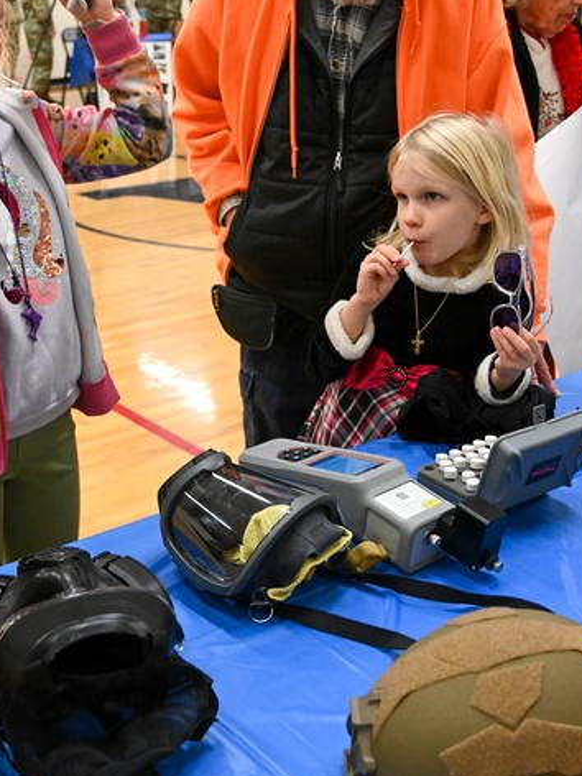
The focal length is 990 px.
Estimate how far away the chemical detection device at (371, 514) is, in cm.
142.3
